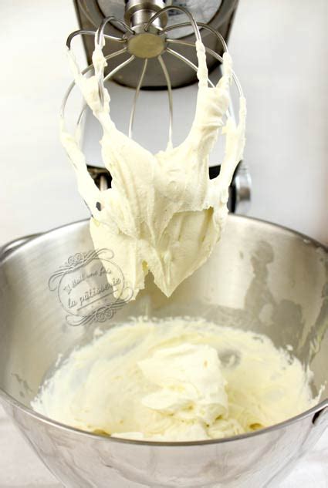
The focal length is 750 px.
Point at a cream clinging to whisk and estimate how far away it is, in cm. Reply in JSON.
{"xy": [160, 184], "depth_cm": 43.1}
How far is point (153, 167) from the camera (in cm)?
43.0
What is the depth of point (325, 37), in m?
0.644
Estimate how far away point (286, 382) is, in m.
0.541
